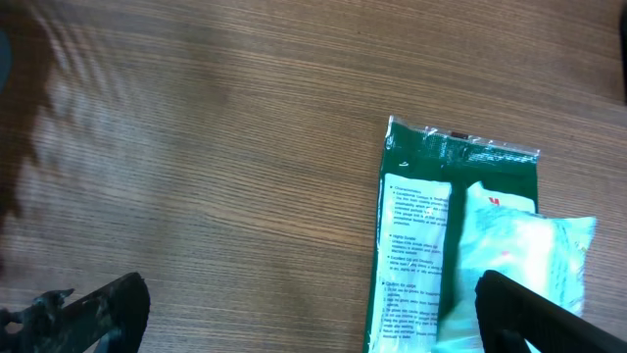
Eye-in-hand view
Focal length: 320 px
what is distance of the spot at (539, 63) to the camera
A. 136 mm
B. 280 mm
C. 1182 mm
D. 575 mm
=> B. 280 mm
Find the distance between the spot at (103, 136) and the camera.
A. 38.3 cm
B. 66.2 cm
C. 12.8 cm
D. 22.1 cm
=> D. 22.1 cm
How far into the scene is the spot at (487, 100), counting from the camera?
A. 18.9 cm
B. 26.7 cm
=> B. 26.7 cm
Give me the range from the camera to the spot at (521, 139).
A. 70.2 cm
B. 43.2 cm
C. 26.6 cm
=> C. 26.6 cm
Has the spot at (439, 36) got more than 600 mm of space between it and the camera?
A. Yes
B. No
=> B. No
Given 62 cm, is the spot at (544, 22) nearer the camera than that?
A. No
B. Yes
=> B. Yes
